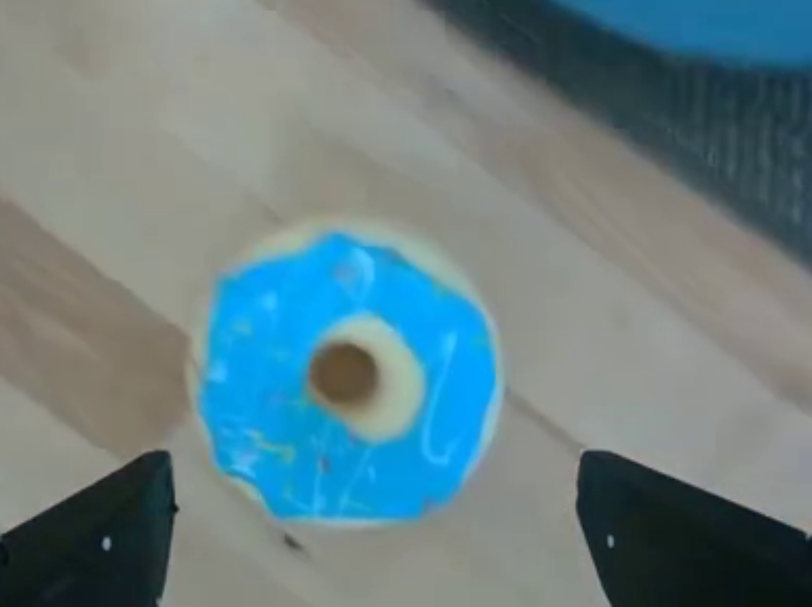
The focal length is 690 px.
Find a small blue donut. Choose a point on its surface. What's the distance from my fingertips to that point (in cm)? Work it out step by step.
Where the fingertips would meet: at (379, 477), depth: about 10.9 cm
Small blue donut: at (332, 479), depth: about 17.5 cm
Ahead = object depth - fingertip depth = 17.5 - 10.9 = 6.6 cm
Right of the fingertips: about -0.6 cm
Down from the fingertips: about 1.2 cm
Straight-line distance = sqrt(ahead^2 + right^2 + down^2) = sqrt(6.6^2 + (-0.6)^2 + 1.2^2) = 6.7 cm
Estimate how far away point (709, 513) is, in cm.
8.1
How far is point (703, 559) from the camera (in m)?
0.08
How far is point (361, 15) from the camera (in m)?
0.18
